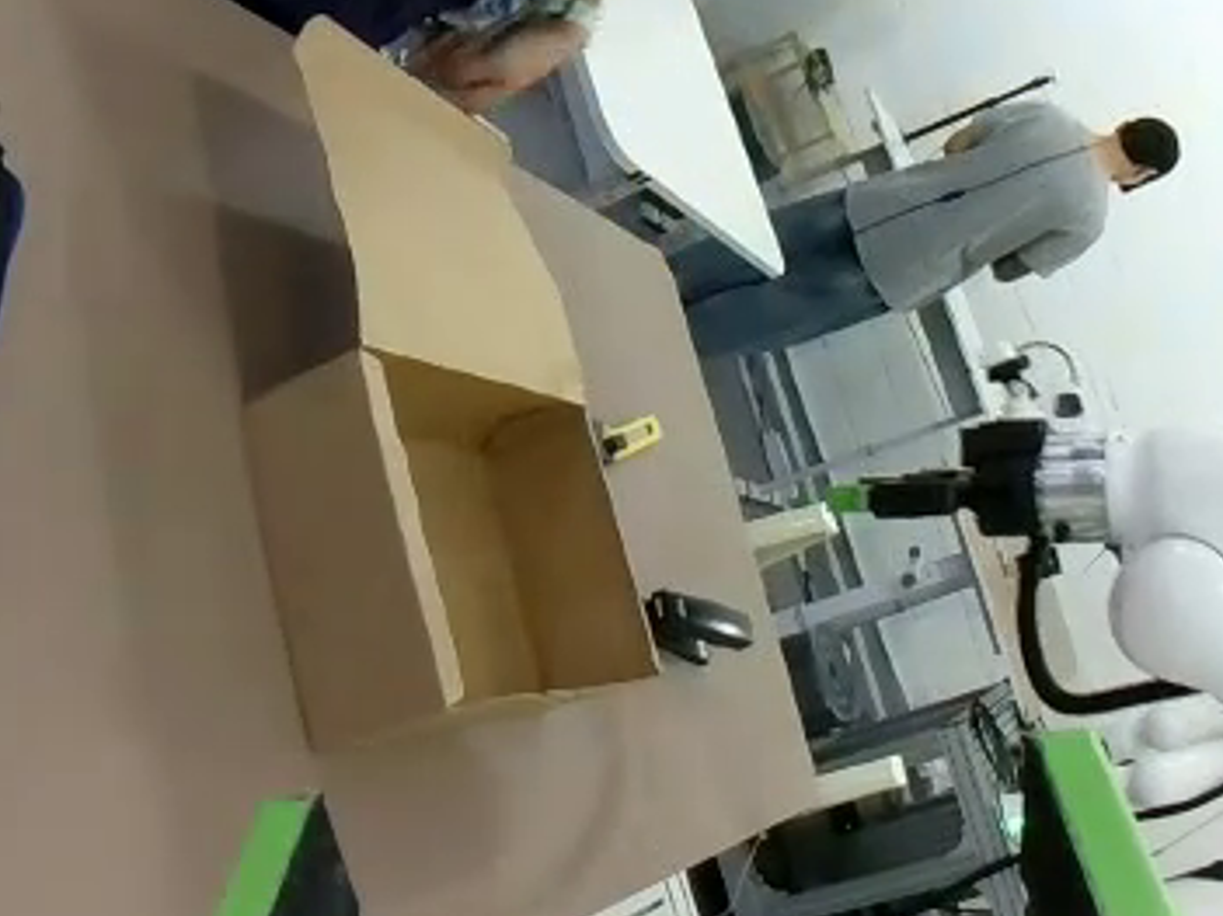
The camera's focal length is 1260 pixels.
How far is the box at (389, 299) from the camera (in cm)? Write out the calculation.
Actual size ≈ 41.5 cm
Opposite edges: (327, 26), (485, 716)
Apparent size = sqrt((485 - 327)^2 + (716 - 26)^2) = 708 px
Depth = focal length * actual size / apparent size = 1260 * 41.5 / 708 = 73.9 cm
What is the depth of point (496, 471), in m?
0.843
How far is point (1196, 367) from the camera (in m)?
3.790
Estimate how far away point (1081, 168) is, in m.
2.973
